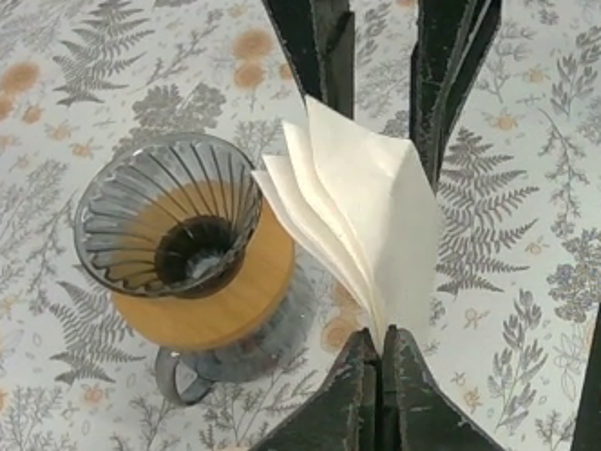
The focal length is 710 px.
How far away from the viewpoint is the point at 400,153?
0.147 m

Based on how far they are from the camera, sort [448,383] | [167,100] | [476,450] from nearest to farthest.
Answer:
1. [476,450]
2. [448,383]
3. [167,100]

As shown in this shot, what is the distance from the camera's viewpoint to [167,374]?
1.514ft

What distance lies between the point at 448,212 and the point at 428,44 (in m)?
0.381

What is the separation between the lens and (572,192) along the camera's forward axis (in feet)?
1.787

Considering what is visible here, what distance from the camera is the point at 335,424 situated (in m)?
0.094

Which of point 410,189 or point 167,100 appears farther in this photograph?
point 167,100

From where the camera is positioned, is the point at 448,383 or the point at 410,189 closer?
the point at 410,189

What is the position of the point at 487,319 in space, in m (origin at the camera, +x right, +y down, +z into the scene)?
(0.137, 0.069, 0.506)

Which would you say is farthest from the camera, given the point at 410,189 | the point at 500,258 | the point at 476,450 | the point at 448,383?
the point at 500,258

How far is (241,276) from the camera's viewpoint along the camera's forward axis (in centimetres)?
44.4

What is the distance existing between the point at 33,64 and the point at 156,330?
1.404 feet

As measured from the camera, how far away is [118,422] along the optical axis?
531mm

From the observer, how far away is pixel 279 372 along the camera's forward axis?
20.60 inches

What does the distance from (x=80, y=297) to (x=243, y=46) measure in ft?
0.937

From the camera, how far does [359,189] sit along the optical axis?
0.136m

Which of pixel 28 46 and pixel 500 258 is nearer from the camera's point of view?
pixel 500 258

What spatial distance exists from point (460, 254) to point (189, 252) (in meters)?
0.205

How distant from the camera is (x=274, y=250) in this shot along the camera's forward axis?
44.7cm

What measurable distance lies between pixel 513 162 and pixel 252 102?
245 millimetres

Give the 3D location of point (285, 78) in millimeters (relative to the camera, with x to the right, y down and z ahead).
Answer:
(-13, -136, 673)

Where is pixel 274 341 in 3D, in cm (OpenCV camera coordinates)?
(-1.7, 8.2, 50.2)

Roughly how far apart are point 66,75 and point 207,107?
0.533ft
